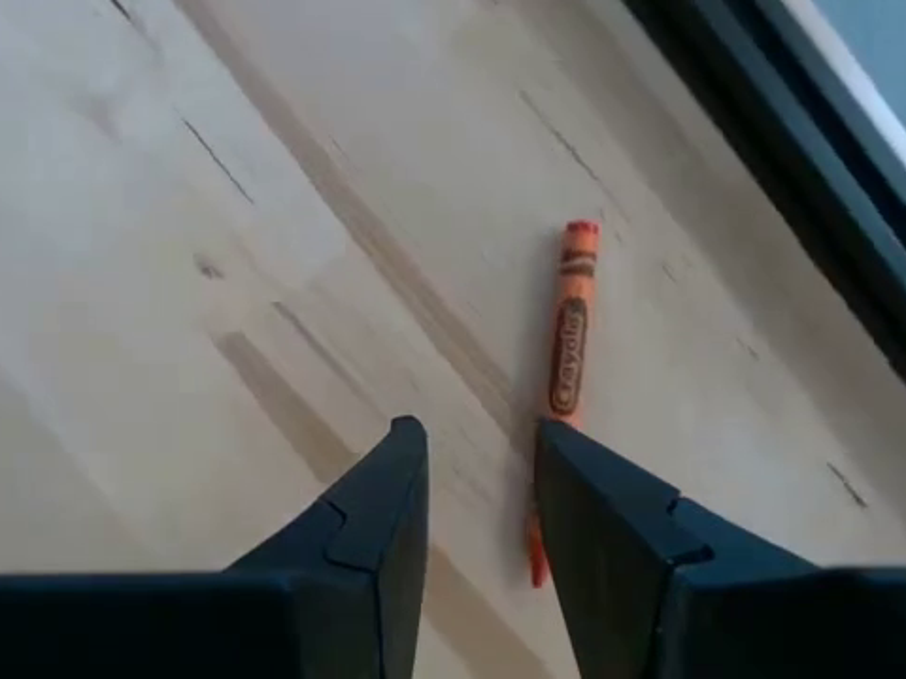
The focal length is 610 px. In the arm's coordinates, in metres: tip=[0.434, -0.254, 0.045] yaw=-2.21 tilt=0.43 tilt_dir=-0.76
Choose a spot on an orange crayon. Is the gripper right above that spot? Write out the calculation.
Orange crayon: pixel (578, 251)
Spot straight below the gripper: (464, 424)
Error right in the picture ~ 0.028 m
Error up in the picture ~ 0.043 m
Picture right, in the arm's axes = (cos(yaw), sin(yaw)) = (cos(-2.21), sin(-2.21)) = (-0.597, -0.803)
Picture up, in the arm's axes = (-sin(yaw), cos(yaw)) = (0.803, -0.597)
Move = error right * picture right + error up * picture up = 0.028 * (-0.597, -0.803) + 0.043 * (0.803, -0.597) = (0.018, -0.048) m
Target = tip + move = (0.434, -0.254) + (0.018, -0.048) = (0.452, -0.302) m
Length of the move = sqrt(0.018**2 + (-0.048)**2) = 0.051 m
Lined up (within 0.02 m)? 0.051 >= 0.02, so no
